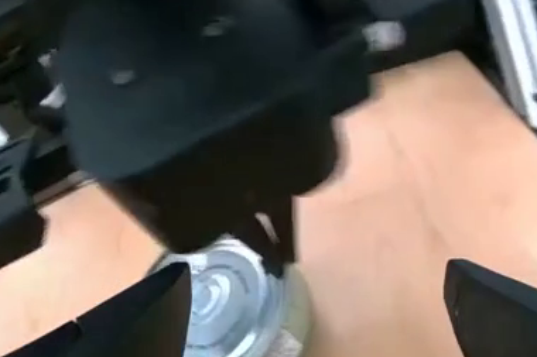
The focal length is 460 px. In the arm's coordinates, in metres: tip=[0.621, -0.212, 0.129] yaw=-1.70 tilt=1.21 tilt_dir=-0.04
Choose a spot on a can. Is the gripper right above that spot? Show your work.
Can: pixel (250, 316)
Spot straight below the gripper: (317, 276)
Error right in the picture ~ -0.034 m
Error up in the picture ~ 0.032 m (measured parallel to the ground, though from here the point appears below the landing spot)
Picture right, in the arm's axes = (cos(yaw), sin(yaw)) = (cos(-1.70), sin(-1.70)) = (-0.129, -0.992)
Picture up, in the arm's axes = (-sin(yaw), cos(yaw)) = (0.992, -0.129)
Move = error right * picture right + error up * picture up = -0.034 * (-0.129, -0.992) + 0.032 * (0.992, -0.129) = (0.036, 0.030) m
New position = tip + move = (0.621, -0.212) + (0.036, 0.030) = (0.657, -0.182) m
Distance to move = sqrt(0.036**2 + 0.030**2) = 0.047 m
Lined up (within 0.02 m)? 0.047 >= 0.02, so no
